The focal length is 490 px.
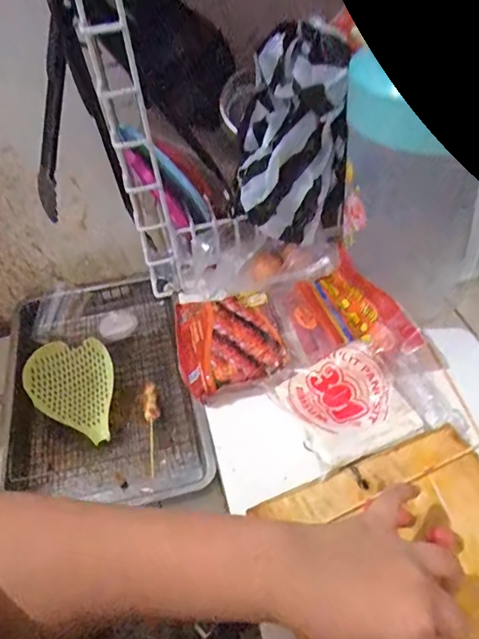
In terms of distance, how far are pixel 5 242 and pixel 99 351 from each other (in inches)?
9.36

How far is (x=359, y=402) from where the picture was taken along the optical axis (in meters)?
0.45

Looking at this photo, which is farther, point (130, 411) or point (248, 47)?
point (130, 411)

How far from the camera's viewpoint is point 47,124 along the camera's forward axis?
0.58 m

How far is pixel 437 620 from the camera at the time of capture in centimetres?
27.8

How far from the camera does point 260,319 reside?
0.53m

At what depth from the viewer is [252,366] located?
49.5cm

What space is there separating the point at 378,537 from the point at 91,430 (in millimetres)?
529

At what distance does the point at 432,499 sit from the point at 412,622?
0.419 feet

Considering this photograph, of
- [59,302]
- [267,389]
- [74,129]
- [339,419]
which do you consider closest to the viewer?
[339,419]

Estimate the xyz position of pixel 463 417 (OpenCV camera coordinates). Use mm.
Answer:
(211, 93, 464)

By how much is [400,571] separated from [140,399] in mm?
535

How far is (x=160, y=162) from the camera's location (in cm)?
49.7

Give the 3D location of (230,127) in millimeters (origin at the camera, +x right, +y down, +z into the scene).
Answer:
(-11, -231, 593)

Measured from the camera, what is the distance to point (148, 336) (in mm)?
870

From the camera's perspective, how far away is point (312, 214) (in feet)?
1.74

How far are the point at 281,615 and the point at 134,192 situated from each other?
410 mm

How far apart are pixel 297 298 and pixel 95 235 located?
0.44 m

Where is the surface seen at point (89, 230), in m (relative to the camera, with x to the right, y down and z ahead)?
(-0.255, -0.152, 0.836)

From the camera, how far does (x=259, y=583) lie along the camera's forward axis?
0.940ft

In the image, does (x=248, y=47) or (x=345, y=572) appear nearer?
(x=345, y=572)

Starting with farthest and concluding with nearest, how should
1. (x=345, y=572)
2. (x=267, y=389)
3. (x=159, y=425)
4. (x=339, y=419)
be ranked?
(x=159, y=425) → (x=267, y=389) → (x=339, y=419) → (x=345, y=572)
